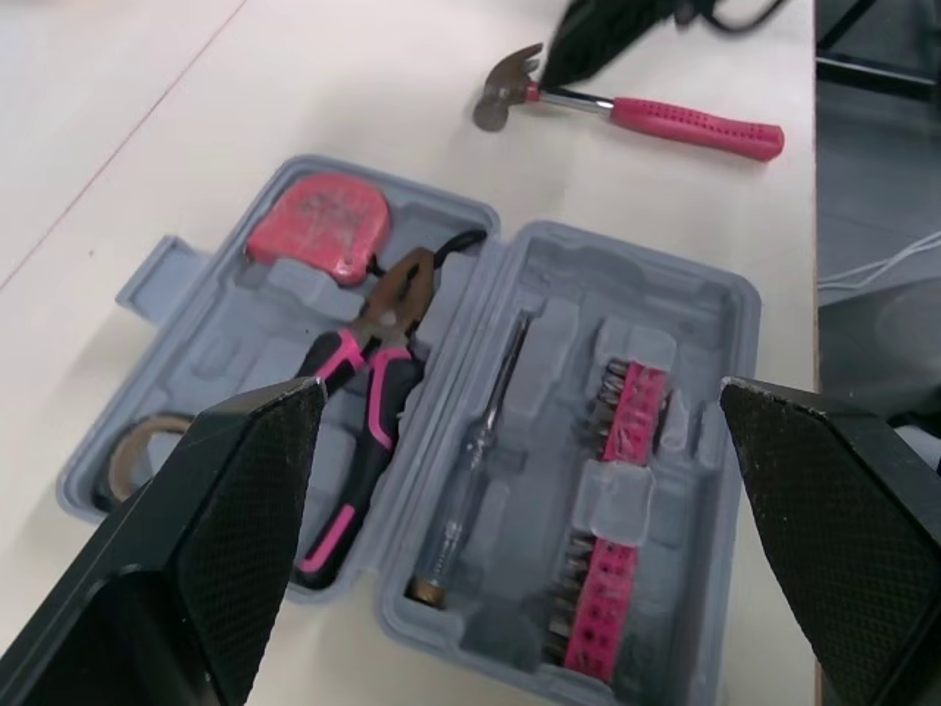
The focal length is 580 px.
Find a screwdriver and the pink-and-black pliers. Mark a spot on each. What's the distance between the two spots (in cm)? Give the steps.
Screwdriver: pixel (452, 525), depth ≈ 22.2 cm
Pink-and-black pliers: pixel (374, 341), depth ≈ 25.8 cm
Offset across the image ≈ 7.9 cm
Depth offset = 25.8 − 22.2 = 3.6 cm
Total distance = √(offset across the image² + depth offset²) = √(7.9² + 3.6²) = 8.7 cm
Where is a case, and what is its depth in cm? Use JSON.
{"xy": [237, 319], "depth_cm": 26.3}
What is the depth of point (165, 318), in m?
0.25
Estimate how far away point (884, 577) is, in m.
0.06
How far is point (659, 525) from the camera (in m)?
0.23
